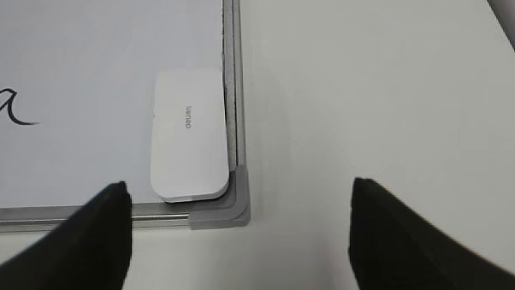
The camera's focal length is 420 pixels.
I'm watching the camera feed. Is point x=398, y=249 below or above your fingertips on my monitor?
In the photo, point x=398, y=249 is below the fingertips.
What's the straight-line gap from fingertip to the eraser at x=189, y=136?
About 0.193 m from the eraser at x=189, y=136.
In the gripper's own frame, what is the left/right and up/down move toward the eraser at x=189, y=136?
It's 0.034 m left and 0.066 m down in the gripper's frame.
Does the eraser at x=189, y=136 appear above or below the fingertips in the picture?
In the picture, the eraser at x=189, y=136 is above the fingertips.
